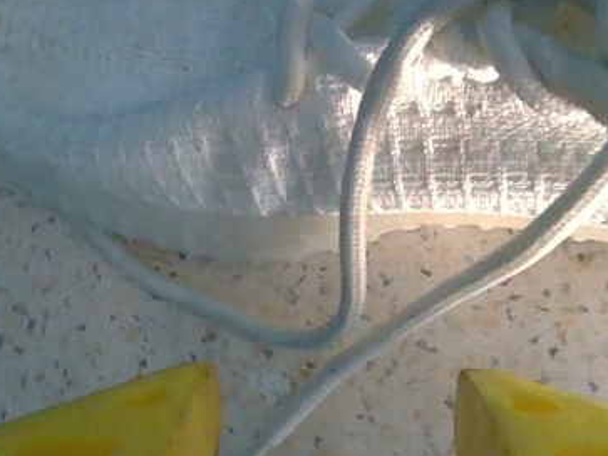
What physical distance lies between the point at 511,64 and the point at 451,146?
0.02 metres

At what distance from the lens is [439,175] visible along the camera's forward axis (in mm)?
117

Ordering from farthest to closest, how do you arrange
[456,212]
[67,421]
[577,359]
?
[577,359] > [456,212] > [67,421]

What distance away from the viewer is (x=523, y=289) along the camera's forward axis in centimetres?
15.5

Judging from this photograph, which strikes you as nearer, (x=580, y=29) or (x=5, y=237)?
(x=580, y=29)

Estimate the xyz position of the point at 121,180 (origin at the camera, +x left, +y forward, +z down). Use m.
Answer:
(0.039, 0.139, -0.010)

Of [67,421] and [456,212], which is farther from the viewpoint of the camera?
[456,212]

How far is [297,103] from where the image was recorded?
0.12 metres

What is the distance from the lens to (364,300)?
0.517 feet

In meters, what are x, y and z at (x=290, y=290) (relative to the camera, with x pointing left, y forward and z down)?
(0.003, 0.161, 0.015)

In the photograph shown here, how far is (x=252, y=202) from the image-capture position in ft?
0.44

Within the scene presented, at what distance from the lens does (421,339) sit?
15.6 centimetres

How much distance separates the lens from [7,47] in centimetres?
14.6

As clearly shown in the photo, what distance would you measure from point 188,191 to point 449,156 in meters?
0.06

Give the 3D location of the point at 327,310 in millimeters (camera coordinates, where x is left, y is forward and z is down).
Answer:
(-6, 160, 20)

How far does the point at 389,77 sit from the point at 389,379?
0.08 m

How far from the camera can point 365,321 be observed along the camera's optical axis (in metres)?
0.16

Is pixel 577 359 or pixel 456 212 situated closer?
pixel 456 212

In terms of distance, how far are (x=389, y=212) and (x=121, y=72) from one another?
2.60 inches

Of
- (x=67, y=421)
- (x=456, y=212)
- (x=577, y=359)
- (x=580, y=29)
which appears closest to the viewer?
(x=67, y=421)

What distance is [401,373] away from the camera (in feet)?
0.51

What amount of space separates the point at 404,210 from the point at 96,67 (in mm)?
75

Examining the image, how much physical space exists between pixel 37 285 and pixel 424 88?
0.11m
